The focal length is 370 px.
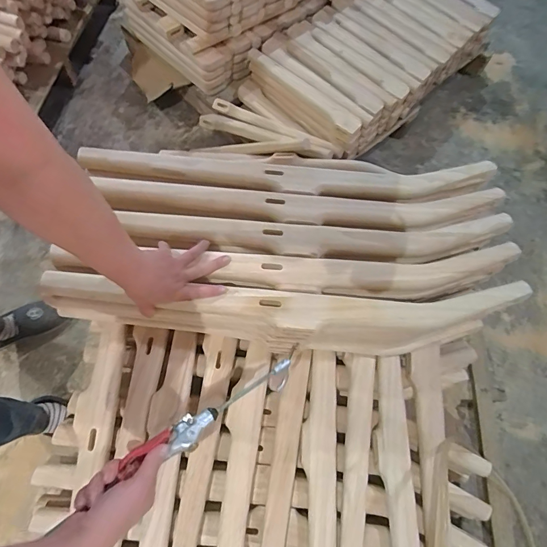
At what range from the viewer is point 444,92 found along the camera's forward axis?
1.447 metres

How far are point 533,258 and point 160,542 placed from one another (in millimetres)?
1246

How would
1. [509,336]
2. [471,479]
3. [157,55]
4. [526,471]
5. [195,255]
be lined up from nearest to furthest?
[195,255] → [471,479] → [526,471] → [509,336] → [157,55]

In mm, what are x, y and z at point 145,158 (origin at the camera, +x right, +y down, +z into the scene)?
(-236, -213, 685)

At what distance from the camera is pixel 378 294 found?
0.625 metres

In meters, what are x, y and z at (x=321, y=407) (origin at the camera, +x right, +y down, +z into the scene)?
(0.088, 0.245, 0.679)

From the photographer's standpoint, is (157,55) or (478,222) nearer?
(478,222)

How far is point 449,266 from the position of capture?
1.999 feet

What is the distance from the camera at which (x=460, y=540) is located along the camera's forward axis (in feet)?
2.059

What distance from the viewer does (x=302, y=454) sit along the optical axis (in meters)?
0.655

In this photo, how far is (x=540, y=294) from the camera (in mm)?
1110

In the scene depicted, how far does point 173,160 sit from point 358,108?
63.1cm

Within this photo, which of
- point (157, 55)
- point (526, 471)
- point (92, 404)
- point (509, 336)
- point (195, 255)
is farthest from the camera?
point (157, 55)

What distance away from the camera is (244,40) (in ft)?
3.760

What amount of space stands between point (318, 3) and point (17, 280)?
125.8 centimetres

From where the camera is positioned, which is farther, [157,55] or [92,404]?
[157,55]

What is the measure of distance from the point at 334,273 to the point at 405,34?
1.035 metres

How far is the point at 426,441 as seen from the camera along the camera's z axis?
0.650m

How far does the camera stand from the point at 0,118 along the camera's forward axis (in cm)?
24.9

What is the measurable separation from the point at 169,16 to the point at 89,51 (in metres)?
0.493

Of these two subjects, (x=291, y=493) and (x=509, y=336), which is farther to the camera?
(x=509, y=336)

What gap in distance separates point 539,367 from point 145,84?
1516mm

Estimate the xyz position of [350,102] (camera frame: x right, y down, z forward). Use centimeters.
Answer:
(22.3, -49.5, 107.6)
